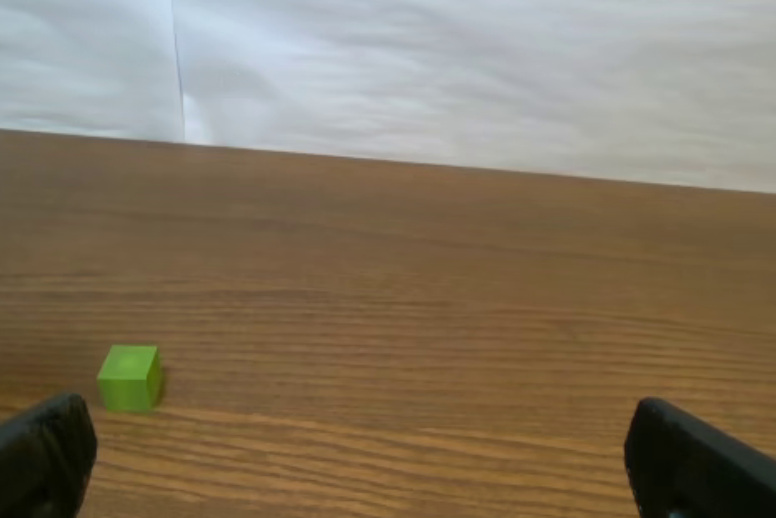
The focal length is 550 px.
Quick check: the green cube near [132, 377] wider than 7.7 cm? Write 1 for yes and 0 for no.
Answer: 0
